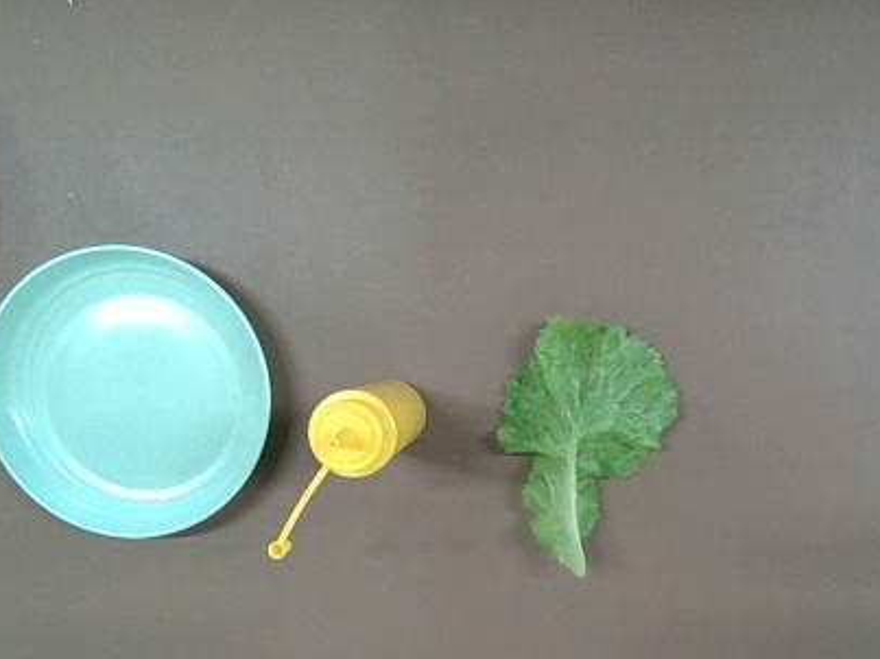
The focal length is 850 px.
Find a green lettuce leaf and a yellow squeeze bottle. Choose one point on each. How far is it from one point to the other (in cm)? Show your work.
Green lettuce leaf: pixel (588, 417), depth ≈ 57.6 cm
Yellow squeeze bottle: pixel (367, 422), depth ≈ 44.5 cm
Difference in the image plane ≈ 12.3 cm
Depth difference = 57.6 − 44.5 = 13.1 cm
Total distance = √(difference in the image plane² + depth difference²) = √(12.3² + 13.1²) = 18.0 cm
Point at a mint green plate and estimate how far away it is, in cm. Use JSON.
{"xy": [125, 391], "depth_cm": 58.5}
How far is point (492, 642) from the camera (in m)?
0.619
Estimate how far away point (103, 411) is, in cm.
58.7
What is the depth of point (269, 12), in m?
0.556
